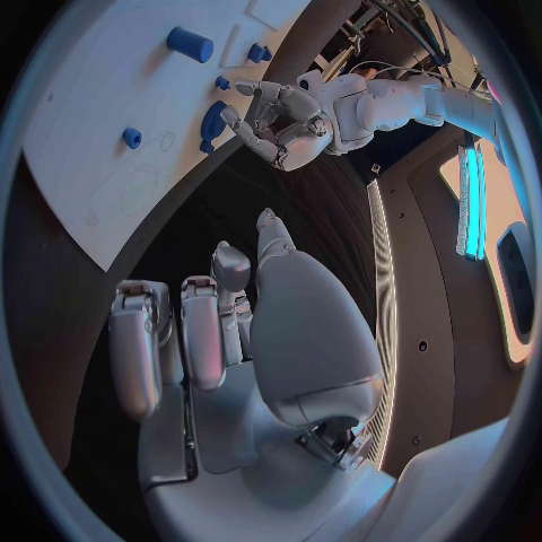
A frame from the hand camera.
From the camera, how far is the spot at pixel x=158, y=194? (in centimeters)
19.5 cm.

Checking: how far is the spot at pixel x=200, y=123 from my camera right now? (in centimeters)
18.3 cm.

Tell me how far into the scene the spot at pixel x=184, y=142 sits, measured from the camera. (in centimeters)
18.1 cm.

